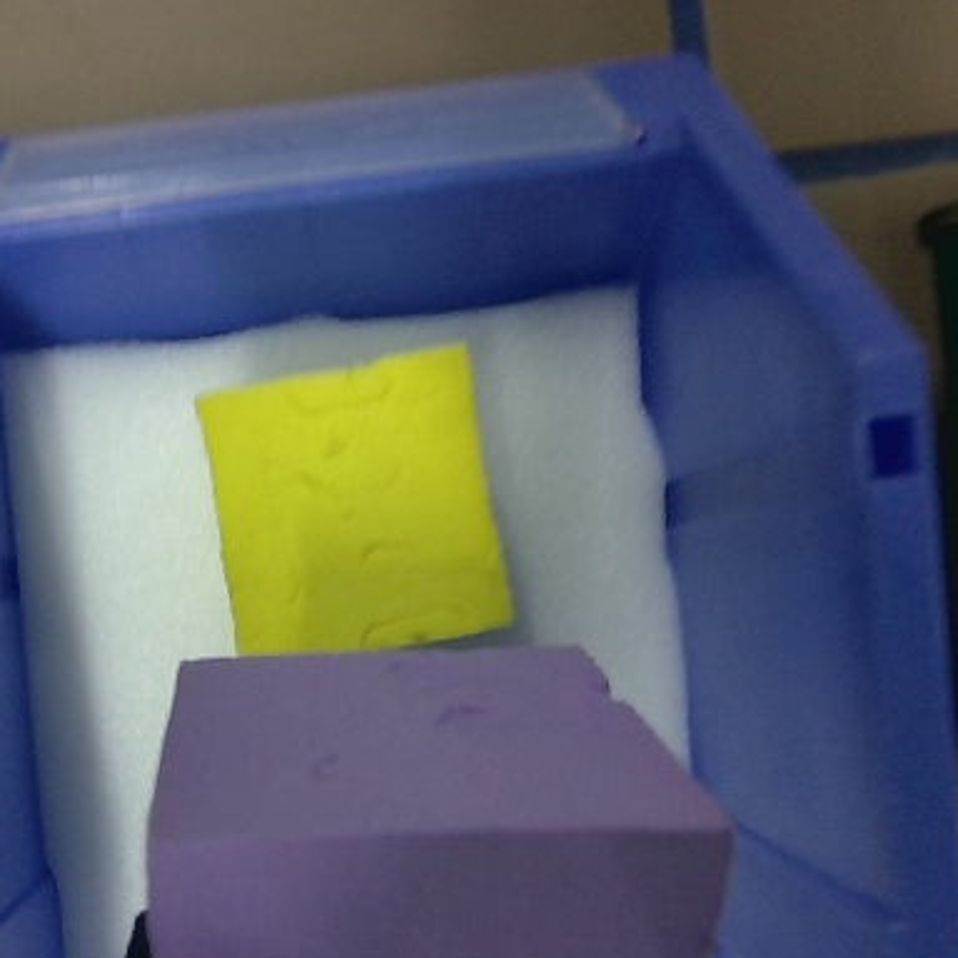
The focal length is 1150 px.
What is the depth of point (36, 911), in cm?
28.5
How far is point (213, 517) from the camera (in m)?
0.304
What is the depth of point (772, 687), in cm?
24.6
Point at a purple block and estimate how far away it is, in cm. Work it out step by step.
Location: (437, 904)
Edges: (148, 900), (722, 900)
Size in the image = 722 - 148 = 574 px
True size ≈ 5.6 cm
Distance = focal length × true size / size in the image = 1150 × 5.6 / 574 = 11.2 cm
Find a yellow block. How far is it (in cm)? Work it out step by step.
Location: (355, 530)
Edges: (221, 532), (487, 485)
Size in the image = √((487 - 221)² + (532 - 485)²) = 270 px
True size ≈ 5.7 cm
Distance = focal length × true size / size in the image = 1150 × 5.7 / 270 = 24.3 cm
